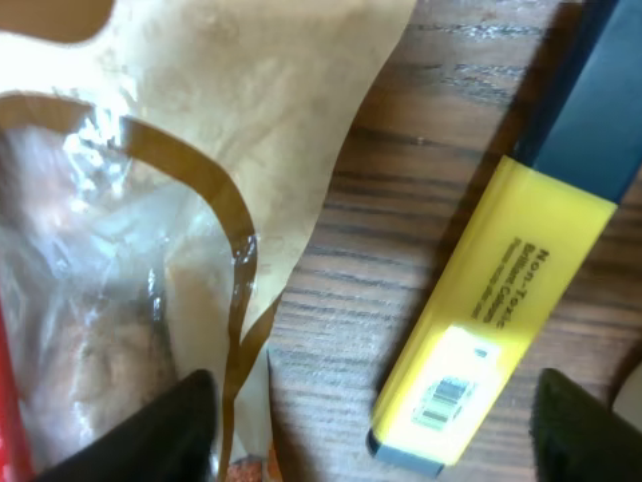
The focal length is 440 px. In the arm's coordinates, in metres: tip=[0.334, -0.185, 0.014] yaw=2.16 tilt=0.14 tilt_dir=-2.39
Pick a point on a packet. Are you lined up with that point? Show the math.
Packet: pixel (161, 109)
Spot straight below the gripper: (366, 345)
Offset right in the picture ≈ -0.043 m
Offset up in the picture ≈ 0.060 m
Picture right, in the arm's axes = (cos(yaw), sin(yaw)) = (cos(2.16), sin(2.16)) = (-0.556, 0.831)
Picture up, in the arm's axes = (-sin(yaw), cos(yaw)) = (-0.831, -0.556)
Move = offset right × picture right + offset up × picture up = -0.043 × (-0.556, 0.831) + 0.060 × (-0.831, -0.556) = (-0.026, -0.069) m
Goal = tip + move = (0.334, -0.185) + (-0.026, -0.069) = (0.308, -0.254) m
Length of the move = √((-0.026)² + (-0.069)²) = 0.074 m
Lined up (within 0.02 m)? 0.074 ≥ 0.02, so no
